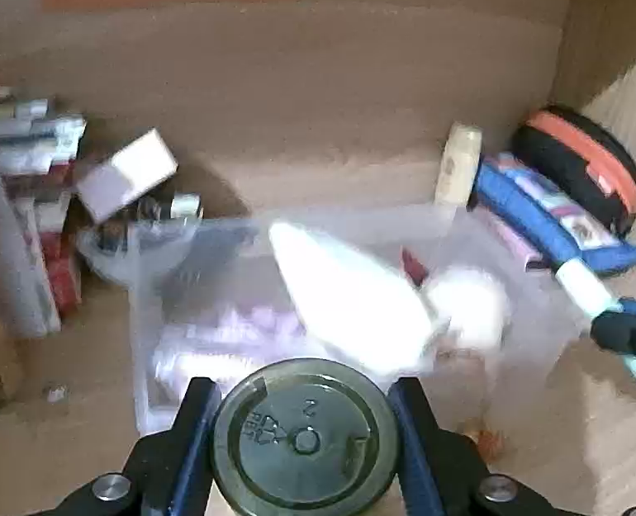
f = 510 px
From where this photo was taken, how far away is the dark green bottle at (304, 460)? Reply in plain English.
The dark green bottle at (304, 460) appears at a camera distance of 9.4 cm.
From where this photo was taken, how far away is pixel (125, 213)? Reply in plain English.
Pixel (125, 213) appears at a camera distance of 35.1 cm.
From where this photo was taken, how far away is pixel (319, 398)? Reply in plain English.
Pixel (319, 398) appears at a camera distance of 10.4 cm.
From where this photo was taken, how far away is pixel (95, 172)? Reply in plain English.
Pixel (95, 172) appears at a camera distance of 33.0 cm.
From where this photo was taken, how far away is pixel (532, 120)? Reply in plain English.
Pixel (532, 120) appears at a camera distance of 49.1 cm.
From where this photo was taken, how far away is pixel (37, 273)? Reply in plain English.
Pixel (37, 273) appears at a camera distance of 31.0 cm.
